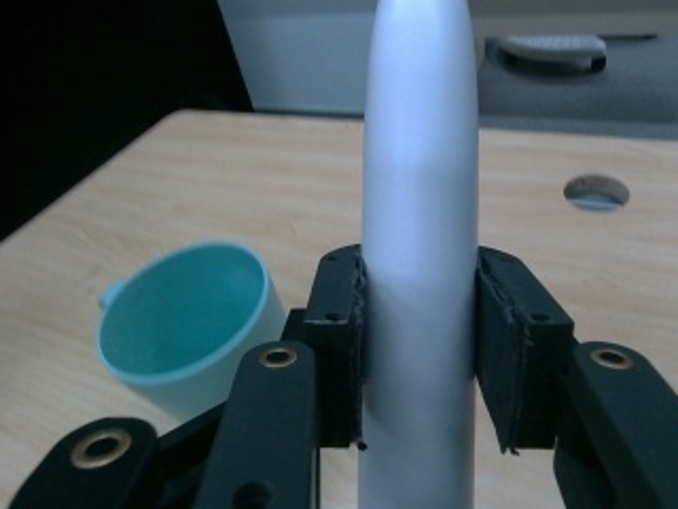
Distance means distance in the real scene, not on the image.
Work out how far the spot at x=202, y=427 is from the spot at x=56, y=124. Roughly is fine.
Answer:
Around 126 centimeters.
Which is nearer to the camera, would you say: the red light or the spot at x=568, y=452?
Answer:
I don't see the red light anywhere in the frame.
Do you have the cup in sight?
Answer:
Yes.
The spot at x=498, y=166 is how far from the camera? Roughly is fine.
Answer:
It's 41 centimeters away.
